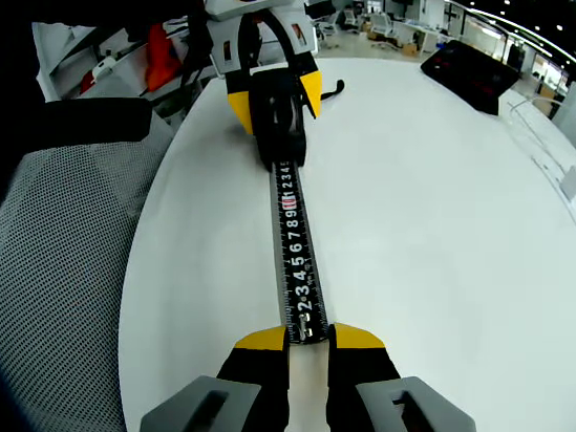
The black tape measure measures 24 millimetres across.
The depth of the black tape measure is 144 millimetres.
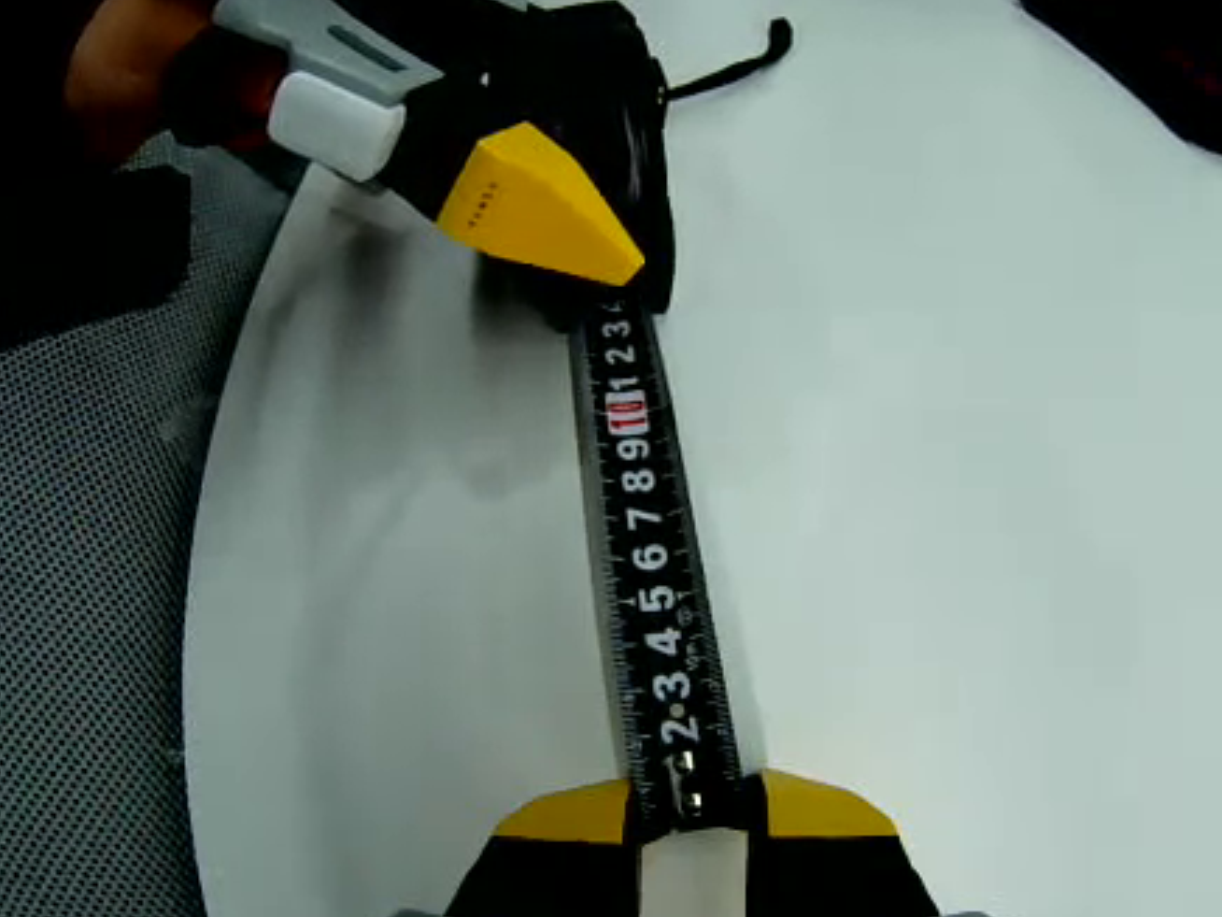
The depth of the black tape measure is 119 millimetres.
